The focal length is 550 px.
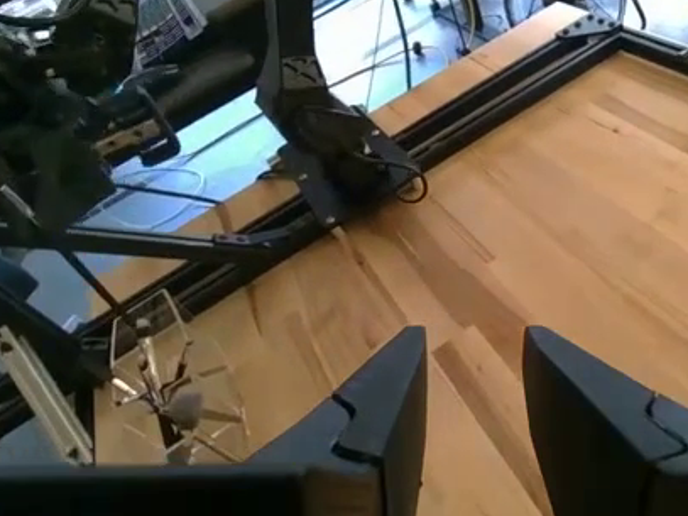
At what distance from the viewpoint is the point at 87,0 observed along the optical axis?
439mm

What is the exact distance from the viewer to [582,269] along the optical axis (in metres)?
0.448

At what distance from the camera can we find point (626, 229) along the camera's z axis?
455 mm

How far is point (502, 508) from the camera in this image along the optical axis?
0.354 metres

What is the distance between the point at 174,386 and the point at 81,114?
0.675ft

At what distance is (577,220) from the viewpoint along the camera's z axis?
487 mm

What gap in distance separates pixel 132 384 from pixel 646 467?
1.392ft

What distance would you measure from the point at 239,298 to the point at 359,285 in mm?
146

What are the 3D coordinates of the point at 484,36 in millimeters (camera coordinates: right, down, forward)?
(655, -1039, 2468)

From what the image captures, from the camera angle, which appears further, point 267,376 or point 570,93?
point 570,93

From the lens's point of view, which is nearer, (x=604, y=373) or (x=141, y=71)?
(x=604, y=373)

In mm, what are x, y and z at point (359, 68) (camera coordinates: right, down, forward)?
(82, -942, 2721)

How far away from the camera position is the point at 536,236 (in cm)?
49.6

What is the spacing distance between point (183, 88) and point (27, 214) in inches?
23.39

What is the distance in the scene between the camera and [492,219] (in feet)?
1.760

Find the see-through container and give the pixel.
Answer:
(158, 369)

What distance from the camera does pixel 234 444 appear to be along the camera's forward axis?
479 mm

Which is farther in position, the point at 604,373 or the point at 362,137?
the point at 362,137
